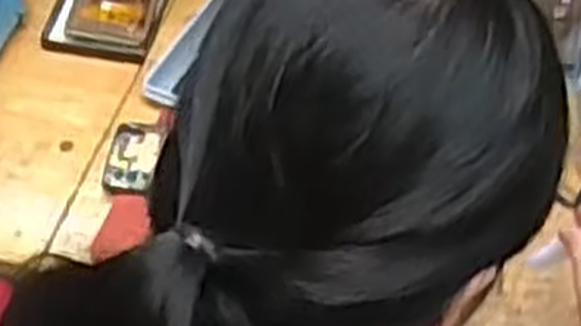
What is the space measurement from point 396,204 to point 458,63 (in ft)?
0.19

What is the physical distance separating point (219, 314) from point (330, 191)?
7.2 cm

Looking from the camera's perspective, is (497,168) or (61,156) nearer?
(497,168)

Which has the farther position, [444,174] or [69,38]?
[69,38]

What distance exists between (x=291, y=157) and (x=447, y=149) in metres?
0.06

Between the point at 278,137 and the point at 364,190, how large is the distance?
0.04m

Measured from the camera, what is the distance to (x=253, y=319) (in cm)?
44.7

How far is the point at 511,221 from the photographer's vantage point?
451 millimetres

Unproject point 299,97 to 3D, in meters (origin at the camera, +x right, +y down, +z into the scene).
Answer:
(0.003, -0.024, 0.412)

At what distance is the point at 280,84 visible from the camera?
1.362 feet

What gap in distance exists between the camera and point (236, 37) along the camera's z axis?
43.6cm

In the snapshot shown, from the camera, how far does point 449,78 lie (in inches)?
16.05

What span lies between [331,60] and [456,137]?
2.12 inches

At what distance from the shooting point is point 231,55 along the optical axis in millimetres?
433

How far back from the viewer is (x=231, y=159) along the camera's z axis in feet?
1.40

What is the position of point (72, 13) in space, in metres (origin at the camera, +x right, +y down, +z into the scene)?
(-0.192, -0.133, 1.022)

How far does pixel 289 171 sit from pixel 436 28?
0.247ft

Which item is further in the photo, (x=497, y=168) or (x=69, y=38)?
(x=69, y=38)

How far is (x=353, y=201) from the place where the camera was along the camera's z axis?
41.8 cm

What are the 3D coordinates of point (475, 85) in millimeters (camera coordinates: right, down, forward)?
(68, -28, 411)

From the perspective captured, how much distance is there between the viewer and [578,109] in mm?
939
